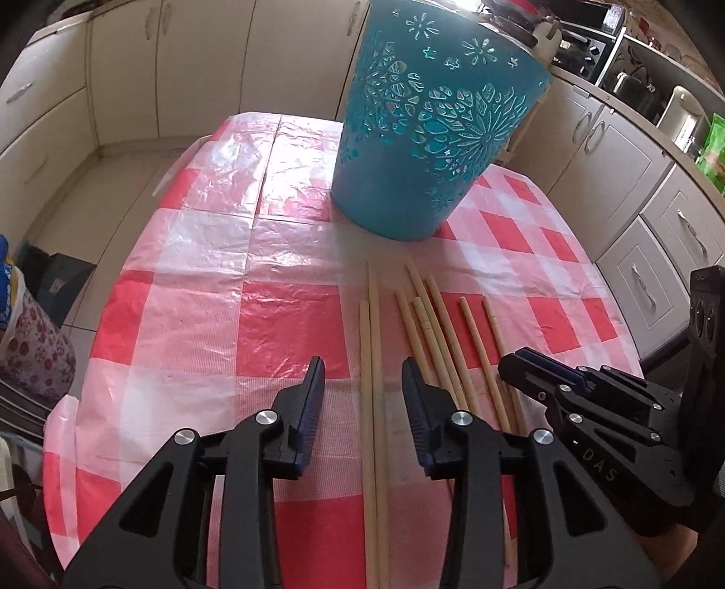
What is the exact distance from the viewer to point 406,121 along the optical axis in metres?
0.13

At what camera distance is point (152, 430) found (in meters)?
0.09

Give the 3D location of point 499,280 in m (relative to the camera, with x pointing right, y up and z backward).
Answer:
(0.117, 0.012, -0.215)

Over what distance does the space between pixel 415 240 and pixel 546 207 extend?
30.3cm

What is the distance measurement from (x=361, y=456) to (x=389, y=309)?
87mm

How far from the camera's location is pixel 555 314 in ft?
0.70

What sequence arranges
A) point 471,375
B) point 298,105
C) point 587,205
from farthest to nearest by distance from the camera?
point 298,105 → point 587,205 → point 471,375

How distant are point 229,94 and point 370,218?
100.0 cm

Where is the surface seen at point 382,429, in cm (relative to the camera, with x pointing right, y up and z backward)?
(1.1, -6.4, -12.2)

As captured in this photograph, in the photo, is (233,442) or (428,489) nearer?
(233,442)

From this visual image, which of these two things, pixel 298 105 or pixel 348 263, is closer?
pixel 348 263

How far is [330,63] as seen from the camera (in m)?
0.71

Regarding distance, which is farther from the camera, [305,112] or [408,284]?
[305,112]

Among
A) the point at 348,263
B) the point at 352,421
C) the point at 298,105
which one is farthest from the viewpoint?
the point at 298,105

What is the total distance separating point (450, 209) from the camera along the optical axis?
0.640ft

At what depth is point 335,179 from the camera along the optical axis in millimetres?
203

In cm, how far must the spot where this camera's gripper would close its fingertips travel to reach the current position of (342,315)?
3.5

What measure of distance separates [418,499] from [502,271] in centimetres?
19.5

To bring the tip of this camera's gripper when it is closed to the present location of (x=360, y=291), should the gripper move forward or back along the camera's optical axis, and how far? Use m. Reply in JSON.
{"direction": "forward", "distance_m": 0.037}

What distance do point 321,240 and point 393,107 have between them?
9.7cm

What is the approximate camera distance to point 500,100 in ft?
0.35

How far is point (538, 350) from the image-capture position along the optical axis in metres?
0.18

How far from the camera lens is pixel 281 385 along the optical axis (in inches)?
4.74

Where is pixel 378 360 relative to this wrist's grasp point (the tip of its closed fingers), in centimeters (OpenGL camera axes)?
(1.0, 0.0, -1.4)

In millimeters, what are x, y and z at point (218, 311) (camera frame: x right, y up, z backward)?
(-74, -9, -132)

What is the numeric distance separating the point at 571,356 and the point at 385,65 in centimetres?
25.8

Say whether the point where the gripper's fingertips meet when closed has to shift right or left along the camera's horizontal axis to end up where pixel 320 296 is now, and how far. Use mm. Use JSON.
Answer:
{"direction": "left", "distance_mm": 22}
